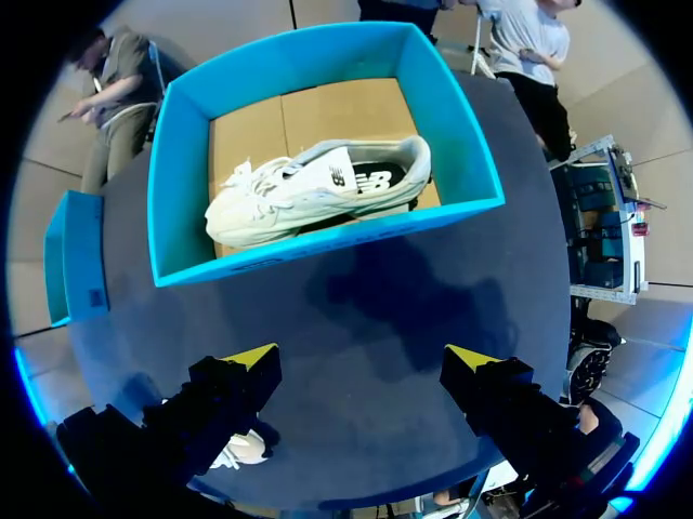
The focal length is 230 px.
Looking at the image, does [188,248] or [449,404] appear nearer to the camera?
[188,248]

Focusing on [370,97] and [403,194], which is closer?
[403,194]

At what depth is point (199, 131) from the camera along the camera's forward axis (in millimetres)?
261

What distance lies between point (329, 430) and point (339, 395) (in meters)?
0.087

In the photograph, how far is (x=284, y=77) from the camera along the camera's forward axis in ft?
0.841

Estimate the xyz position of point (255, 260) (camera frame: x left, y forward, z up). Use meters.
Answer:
(0.096, 0.190, 0.005)

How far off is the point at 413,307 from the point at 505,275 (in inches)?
7.02

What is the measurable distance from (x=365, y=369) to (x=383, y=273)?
151 millimetres

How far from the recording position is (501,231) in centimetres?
33.7

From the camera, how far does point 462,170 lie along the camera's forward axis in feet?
0.780

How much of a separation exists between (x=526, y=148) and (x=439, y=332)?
421mm

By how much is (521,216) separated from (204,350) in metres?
0.616

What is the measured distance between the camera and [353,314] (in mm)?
321

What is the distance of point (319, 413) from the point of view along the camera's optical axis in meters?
0.321

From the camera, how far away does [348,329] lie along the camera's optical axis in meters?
0.321

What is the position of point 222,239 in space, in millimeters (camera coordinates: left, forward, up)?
(176, 250, 34)

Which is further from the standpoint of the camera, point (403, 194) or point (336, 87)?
point (336, 87)

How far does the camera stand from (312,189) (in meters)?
0.199

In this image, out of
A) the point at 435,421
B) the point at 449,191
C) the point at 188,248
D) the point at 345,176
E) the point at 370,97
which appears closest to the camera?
the point at 345,176

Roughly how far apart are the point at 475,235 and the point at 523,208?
134mm

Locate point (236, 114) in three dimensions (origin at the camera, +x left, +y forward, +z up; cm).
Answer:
(22.3, 29.4, 27.1)

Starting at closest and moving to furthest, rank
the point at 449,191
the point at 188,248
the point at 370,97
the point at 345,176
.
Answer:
the point at 345,176 → the point at 188,248 → the point at 449,191 → the point at 370,97

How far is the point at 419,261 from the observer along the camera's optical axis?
32.7cm
